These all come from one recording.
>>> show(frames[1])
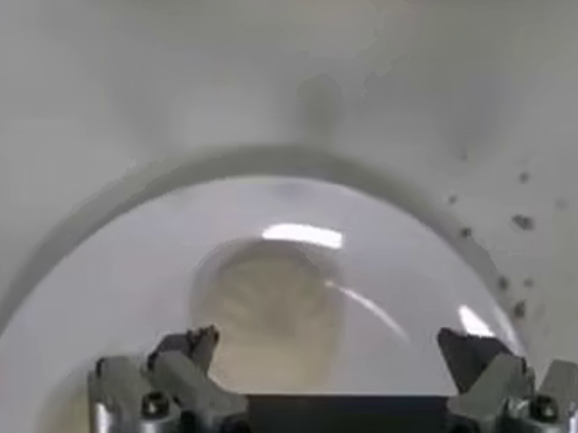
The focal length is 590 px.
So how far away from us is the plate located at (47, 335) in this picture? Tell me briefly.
Looks like 301mm.
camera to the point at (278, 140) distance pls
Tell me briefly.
The point at (278, 140) sits about 349mm away.
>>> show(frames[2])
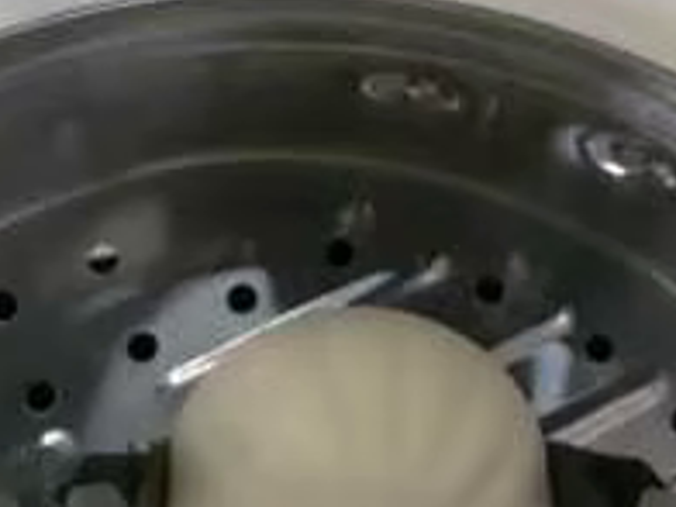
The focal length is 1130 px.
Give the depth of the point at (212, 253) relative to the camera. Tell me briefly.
Maybe 259mm.
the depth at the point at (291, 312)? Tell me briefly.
That's 256mm.
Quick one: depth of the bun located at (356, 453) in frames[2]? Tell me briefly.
Somewhere near 235mm.
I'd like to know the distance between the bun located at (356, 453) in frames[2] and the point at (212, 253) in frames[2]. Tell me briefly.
Roughly 58mm in a straight line.
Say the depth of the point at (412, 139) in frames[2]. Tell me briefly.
The point at (412, 139) in frames[2] sits about 251mm away.
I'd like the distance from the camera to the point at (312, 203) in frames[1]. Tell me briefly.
Roughly 330mm.
